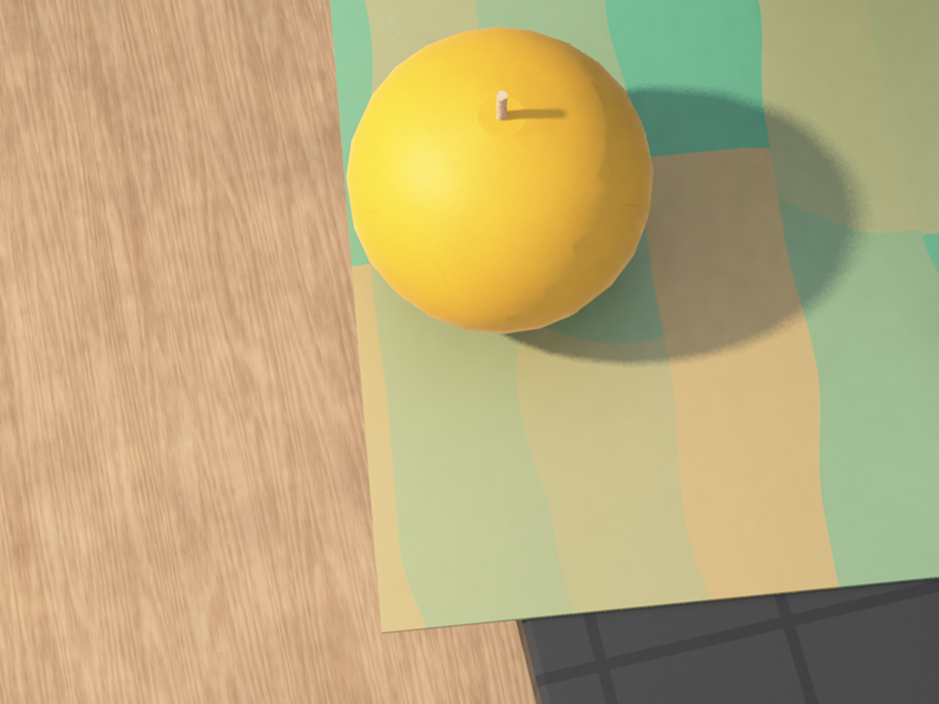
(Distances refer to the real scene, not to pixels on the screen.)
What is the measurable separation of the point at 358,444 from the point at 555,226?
1.00 metres

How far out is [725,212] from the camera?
1.511ft

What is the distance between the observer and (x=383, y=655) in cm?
131.9

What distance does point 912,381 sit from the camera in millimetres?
444

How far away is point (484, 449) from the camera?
438 mm

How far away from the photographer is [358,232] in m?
0.42

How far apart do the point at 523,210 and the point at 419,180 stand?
0.03m

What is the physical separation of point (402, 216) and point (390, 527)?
0.09m

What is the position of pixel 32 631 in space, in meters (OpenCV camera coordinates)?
(-0.347, 0.222, 1.327)

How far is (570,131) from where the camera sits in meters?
0.39

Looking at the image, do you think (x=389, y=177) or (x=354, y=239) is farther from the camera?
(x=354, y=239)

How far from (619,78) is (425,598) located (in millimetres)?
158

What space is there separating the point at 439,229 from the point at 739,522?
0.11m

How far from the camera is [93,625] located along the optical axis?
1328 millimetres

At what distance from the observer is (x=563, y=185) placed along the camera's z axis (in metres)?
0.39

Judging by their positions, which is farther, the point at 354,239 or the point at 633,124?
the point at 354,239

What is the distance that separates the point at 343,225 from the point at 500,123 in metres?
1.06

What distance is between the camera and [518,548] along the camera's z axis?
1.409 feet

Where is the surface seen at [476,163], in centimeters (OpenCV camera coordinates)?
(0.2, -4.4, 38.9)

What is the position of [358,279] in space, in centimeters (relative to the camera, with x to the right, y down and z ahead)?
(-3.0, -2.0, 45.4)

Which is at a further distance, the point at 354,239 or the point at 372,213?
the point at 354,239
